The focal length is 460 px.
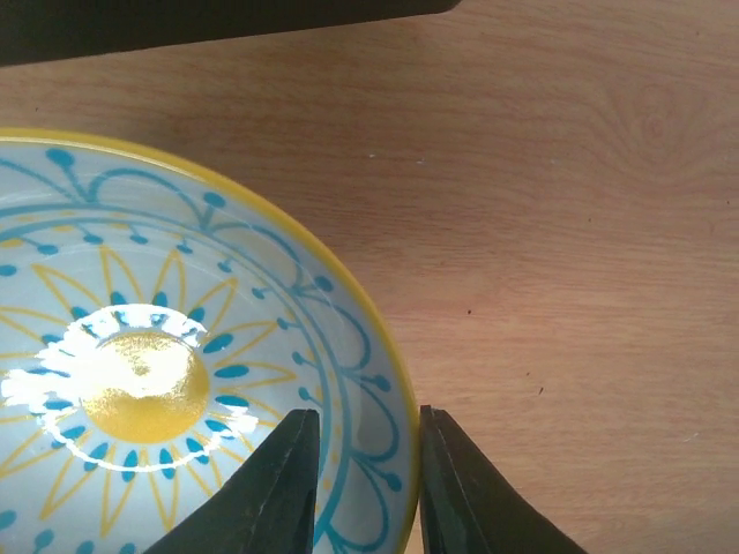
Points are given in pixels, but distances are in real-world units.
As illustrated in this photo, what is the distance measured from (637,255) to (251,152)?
0.568 ft

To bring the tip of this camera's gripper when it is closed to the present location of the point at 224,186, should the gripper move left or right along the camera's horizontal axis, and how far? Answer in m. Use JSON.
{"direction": "left", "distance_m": 0.024}

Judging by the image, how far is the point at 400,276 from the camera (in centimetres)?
18.3

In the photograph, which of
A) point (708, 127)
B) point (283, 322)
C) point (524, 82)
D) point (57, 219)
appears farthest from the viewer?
point (708, 127)

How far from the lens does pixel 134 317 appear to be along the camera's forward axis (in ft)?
0.43

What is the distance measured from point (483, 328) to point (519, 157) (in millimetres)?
73

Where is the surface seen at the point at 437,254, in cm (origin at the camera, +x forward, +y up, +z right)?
(18.5, 0.8, 2.9)

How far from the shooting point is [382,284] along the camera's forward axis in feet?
0.60

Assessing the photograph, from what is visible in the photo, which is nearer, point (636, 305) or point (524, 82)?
point (524, 82)

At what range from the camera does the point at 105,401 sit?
0.13 metres

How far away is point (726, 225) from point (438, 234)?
0.14 metres

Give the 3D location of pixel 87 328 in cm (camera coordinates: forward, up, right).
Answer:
(12.9, -1.6, -8.0)

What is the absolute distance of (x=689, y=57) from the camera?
193 mm

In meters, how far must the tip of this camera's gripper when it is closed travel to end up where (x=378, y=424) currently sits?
0.003

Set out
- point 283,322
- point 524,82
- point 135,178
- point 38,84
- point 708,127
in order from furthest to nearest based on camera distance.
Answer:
point 708,127 → point 524,82 → point 38,84 → point 283,322 → point 135,178

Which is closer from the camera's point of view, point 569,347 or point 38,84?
point 38,84

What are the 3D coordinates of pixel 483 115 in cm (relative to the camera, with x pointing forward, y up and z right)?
(17.9, 6.2, 4.6)

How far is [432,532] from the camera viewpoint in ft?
0.26

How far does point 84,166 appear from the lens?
77 mm

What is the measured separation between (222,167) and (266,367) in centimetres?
7.6

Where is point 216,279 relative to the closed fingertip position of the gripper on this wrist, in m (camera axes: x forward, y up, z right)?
(0.027, 0.032, -0.041)

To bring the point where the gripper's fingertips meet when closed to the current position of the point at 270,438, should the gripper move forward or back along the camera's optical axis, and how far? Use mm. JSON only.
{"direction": "back", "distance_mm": 20}

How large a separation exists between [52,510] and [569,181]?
0.691 ft

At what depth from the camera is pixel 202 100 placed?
15.8 cm

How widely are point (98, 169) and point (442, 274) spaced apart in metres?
0.14

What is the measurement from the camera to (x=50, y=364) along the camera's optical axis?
0.13m

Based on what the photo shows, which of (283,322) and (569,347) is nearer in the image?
(283,322)
